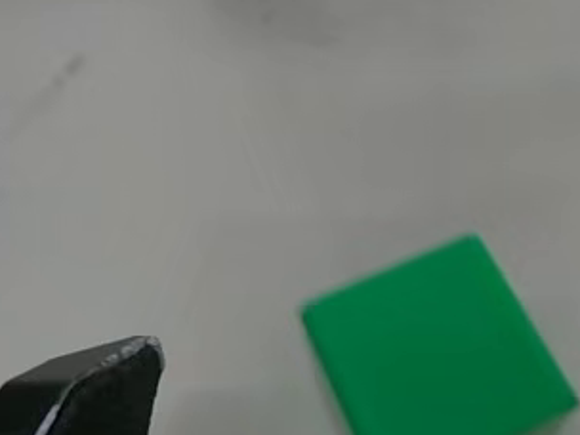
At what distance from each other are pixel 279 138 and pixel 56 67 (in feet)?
0.17

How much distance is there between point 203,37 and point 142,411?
9.6cm

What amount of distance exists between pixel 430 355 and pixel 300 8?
94 millimetres

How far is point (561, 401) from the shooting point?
91 millimetres

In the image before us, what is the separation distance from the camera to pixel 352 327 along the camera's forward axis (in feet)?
0.33

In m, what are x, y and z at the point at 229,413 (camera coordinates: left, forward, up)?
(0.009, 0.116, -0.031)

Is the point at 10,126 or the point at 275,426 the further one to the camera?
the point at 10,126

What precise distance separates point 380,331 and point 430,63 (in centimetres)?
7.3

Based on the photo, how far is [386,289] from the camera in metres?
0.10

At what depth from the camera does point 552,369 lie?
0.09 m

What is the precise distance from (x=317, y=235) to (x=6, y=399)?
7.2cm

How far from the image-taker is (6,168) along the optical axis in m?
0.15

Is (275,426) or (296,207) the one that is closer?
(275,426)

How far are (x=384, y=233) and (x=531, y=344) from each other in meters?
0.04

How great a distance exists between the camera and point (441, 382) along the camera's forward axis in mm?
95

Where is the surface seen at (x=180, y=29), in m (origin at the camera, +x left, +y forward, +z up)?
(0.023, 0.167, 0.040)

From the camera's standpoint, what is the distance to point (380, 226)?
0.14 meters

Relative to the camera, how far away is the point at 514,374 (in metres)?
0.09

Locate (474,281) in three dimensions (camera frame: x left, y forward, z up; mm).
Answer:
(-26, 103, -9)

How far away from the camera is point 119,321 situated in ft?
0.42
